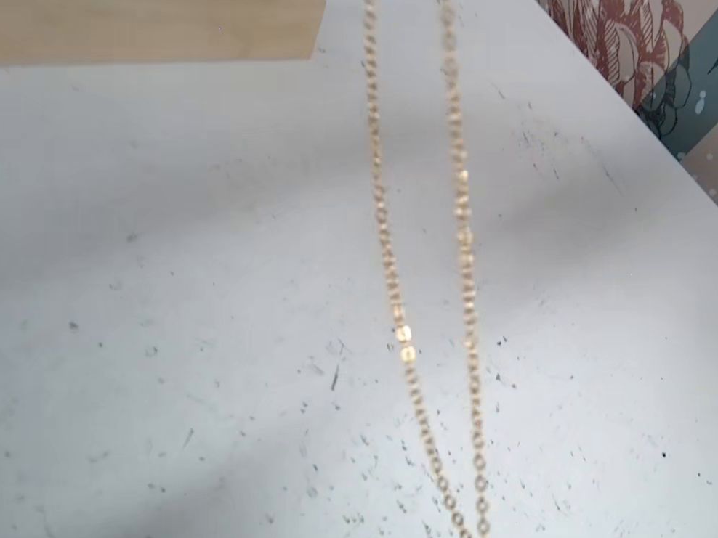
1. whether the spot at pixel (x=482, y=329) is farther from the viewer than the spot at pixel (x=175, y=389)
Yes
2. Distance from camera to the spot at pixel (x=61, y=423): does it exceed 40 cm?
No
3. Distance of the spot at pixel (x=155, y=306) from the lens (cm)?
21.4
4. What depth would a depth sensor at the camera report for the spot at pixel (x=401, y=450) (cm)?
20.8
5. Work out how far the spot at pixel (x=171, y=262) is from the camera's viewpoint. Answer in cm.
22.7
